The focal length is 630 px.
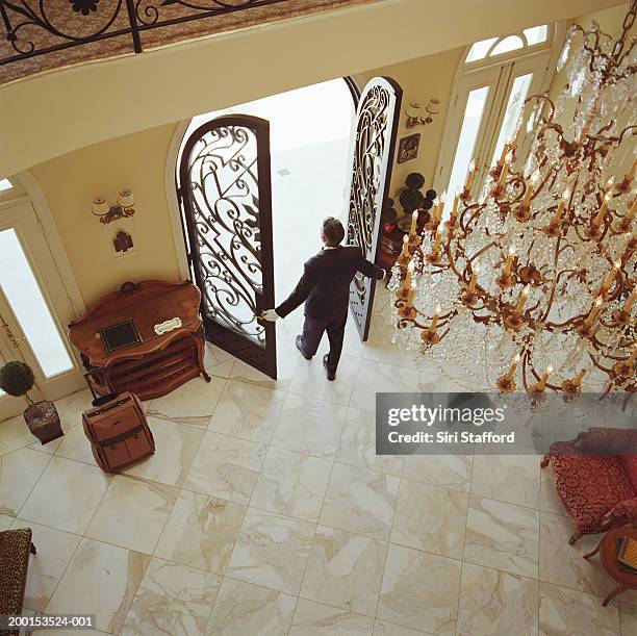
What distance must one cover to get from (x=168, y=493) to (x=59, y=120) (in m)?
3.50

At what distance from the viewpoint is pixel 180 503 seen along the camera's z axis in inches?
213

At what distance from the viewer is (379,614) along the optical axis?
16.0 ft

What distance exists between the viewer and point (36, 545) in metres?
5.09

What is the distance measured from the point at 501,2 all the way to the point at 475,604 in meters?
4.43

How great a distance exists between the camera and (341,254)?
5.21 metres

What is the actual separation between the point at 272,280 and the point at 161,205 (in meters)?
1.14

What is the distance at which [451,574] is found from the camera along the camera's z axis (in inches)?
202

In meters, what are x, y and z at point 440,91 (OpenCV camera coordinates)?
(1.25, -2.32, 6.40)

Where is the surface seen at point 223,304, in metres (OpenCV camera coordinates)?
(-0.97, -0.14, 6.39)

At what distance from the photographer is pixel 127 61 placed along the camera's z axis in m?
3.05

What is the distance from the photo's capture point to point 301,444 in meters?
5.88

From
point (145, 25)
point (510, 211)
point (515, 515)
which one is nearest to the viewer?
point (145, 25)

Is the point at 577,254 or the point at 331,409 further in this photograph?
the point at 331,409

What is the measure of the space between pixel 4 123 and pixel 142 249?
276 centimetres

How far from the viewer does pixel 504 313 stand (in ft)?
11.1

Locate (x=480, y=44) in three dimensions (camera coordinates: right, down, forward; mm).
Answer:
(1648, -2787, 6387)

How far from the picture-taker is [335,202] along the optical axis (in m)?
8.59

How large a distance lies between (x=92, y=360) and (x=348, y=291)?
228cm

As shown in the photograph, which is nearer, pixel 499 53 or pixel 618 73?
pixel 618 73

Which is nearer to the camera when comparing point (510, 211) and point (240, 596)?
point (510, 211)

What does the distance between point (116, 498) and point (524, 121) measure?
600 cm

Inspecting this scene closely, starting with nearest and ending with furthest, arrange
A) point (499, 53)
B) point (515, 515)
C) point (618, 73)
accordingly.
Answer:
1. point (618, 73)
2. point (515, 515)
3. point (499, 53)
